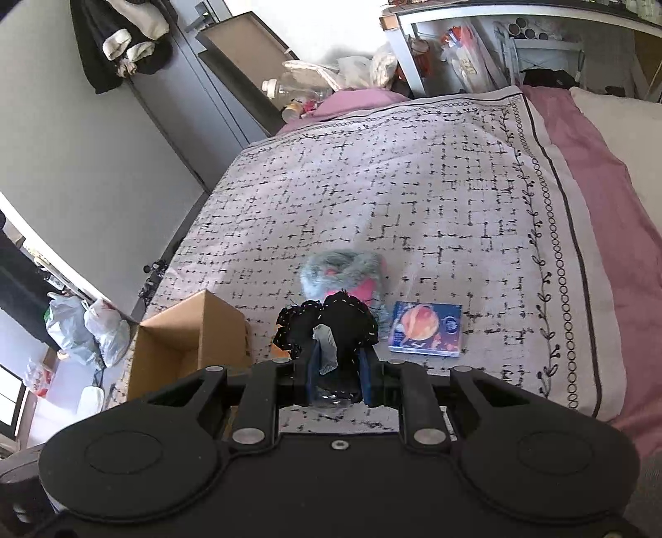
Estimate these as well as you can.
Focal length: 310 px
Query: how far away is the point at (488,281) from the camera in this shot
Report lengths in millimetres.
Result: 313 millimetres.
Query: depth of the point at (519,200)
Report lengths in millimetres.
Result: 353 millimetres.
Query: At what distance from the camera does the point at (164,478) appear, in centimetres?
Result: 3.8 centimetres.
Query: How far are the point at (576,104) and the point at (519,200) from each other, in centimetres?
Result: 34.8 centimetres.
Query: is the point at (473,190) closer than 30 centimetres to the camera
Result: No.
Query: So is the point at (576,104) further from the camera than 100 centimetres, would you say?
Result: No.
